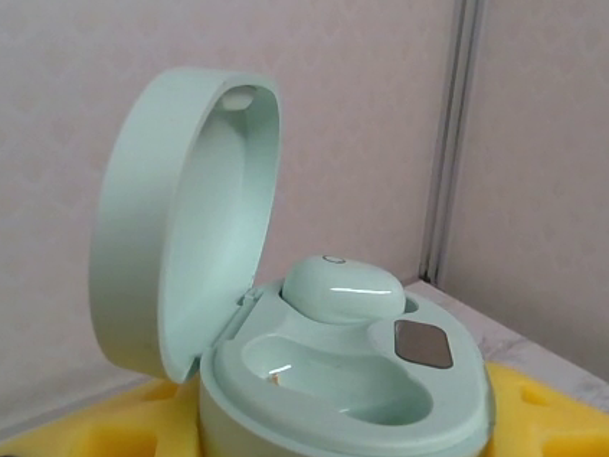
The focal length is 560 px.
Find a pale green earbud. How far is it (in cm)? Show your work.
Position in the image: (333, 289)
Edge pixels: (285, 280), (403, 305)
Size in pixels = sqrt((403 - 285)^2 + (305 - 280)^2) = 121 px
Real size: about 2.0 cm
Depth = focal length * real size / size in pixels = 560 * 2.0 / 121 = 9.3 cm
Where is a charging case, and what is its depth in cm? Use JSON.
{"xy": [346, 433], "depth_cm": 5.9}
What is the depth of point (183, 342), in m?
0.078
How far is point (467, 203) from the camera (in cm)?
102.3
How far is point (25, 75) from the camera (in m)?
0.538
